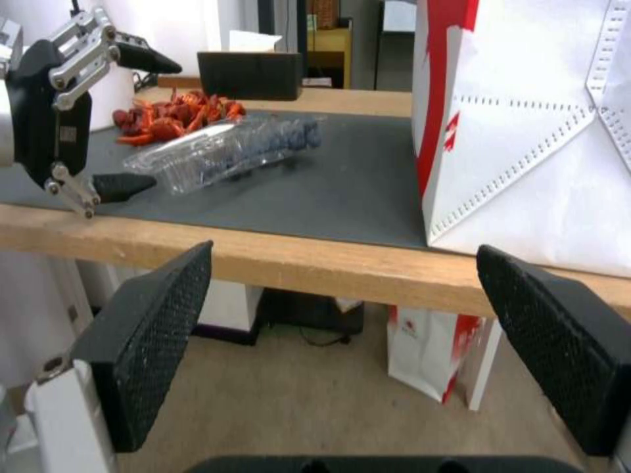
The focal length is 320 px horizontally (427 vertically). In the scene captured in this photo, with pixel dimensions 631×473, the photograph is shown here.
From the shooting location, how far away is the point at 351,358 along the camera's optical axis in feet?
4.11

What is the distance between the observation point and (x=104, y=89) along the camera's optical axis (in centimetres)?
52.9

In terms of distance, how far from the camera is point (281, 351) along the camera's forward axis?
1280mm

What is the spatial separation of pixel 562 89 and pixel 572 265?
114 millimetres

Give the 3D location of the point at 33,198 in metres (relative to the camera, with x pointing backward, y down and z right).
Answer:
(-0.356, -0.037, -0.315)

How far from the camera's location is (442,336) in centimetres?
102.9

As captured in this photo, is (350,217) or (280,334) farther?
(280,334)

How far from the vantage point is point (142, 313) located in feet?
0.26

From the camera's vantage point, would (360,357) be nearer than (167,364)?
No

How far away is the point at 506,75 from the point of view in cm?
22.5

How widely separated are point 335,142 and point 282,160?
10.8 cm

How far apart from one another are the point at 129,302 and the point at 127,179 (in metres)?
0.32

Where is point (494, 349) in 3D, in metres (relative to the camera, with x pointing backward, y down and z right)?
(-0.991, 0.250, 0.555)

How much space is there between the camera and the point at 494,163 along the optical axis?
249 millimetres

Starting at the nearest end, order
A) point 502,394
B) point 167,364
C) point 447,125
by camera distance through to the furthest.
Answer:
point 167,364
point 447,125
point 502,394

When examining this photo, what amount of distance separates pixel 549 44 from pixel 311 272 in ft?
0.69

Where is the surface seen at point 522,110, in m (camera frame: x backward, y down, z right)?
(-0.232, -0.073, 0.152)

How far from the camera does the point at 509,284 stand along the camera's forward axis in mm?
101

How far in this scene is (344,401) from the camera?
112.6 centimetres

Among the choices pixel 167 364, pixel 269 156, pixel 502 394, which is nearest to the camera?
pixel 167 364

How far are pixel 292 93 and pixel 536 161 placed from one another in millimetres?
596

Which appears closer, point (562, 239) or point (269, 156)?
point (562, 239)

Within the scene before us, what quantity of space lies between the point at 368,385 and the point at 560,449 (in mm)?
616
